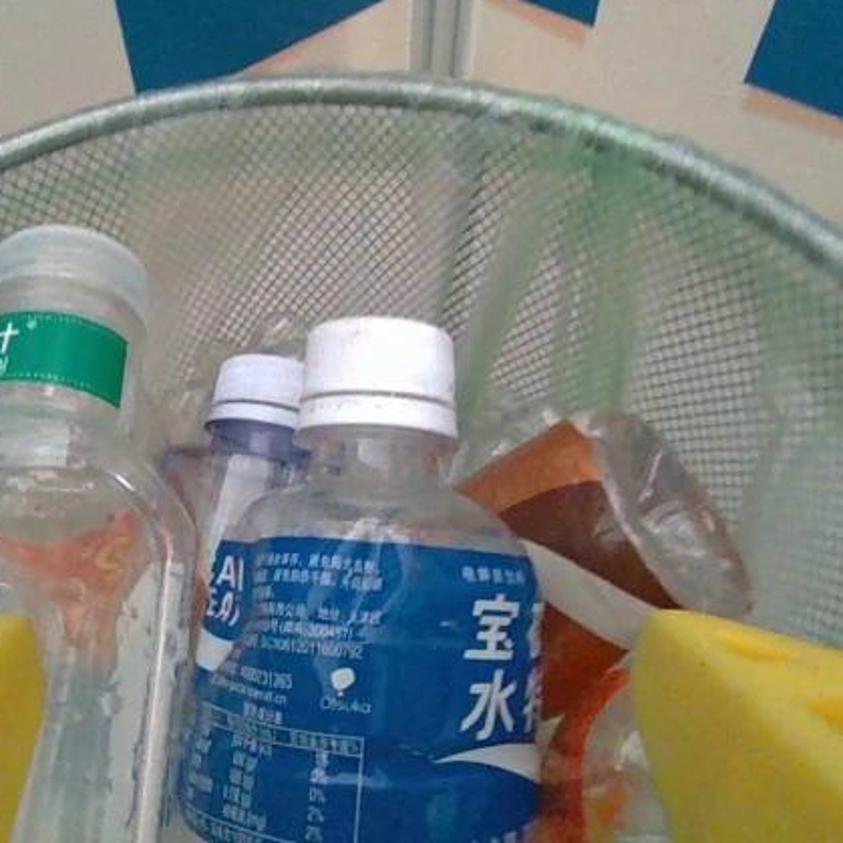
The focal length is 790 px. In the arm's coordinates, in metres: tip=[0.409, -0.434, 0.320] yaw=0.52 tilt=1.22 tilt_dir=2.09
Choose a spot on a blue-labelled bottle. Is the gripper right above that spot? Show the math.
Blue-labelled bottle: pixel (367, 713)
Where the gripper would land: (342, 735)
Offset right in the picture ≈ 0.003 m
Offset up in the picture ≈ 0.003 m
Picture right, in the arm's axes = (cos(yaw), sin(yaw)) = (cos(0.52), sin(0.52)) = (0.868, 0.497)
Picture up, in the arm's axes = (-sin(yaw), cos(yaw)) = (-0.497, 0.868)
Move = offset right × picture right + offset up × picture up = 0.003 × (0.868, 0.497) + 0.003 × (-0.497, 0.868) = (0.001, 0.004) m
Goal = tip + move = (0.409, -0.434) + (0.001, 0.004) = (0.410, -0.430) m
Distance to move = √(0.001² + 0.004²) = 0.004 m
Lined up (within 0.02 m)? 0.004 < 0.02, so yes
